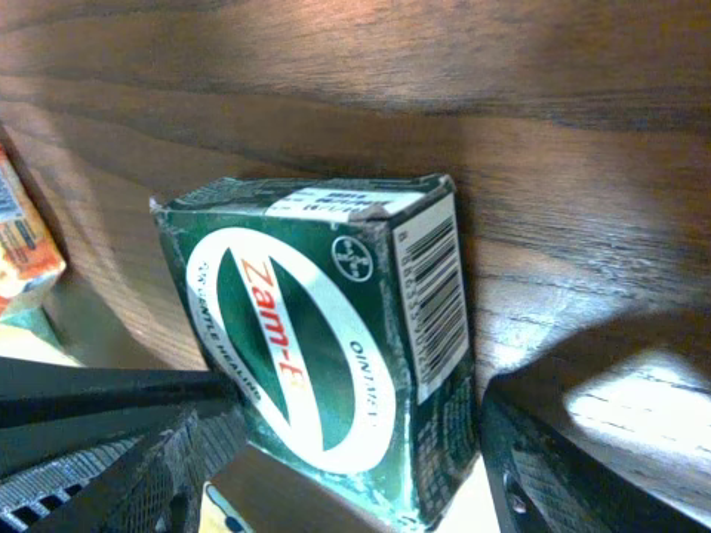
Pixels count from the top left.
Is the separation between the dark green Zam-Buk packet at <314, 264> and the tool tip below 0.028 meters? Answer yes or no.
No.

